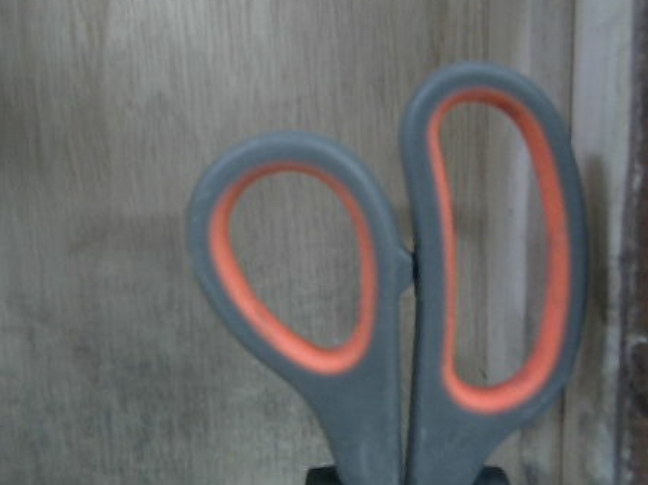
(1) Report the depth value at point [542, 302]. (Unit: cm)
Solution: 15.6 centimeters
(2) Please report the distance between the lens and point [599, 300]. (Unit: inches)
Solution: 5.4 inches
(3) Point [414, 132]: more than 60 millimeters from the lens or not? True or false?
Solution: True
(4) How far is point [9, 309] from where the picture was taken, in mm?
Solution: 193 millimeters
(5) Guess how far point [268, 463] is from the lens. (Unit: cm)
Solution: 20.0 centimeters
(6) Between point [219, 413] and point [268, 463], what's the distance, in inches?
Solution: 0.8 inches
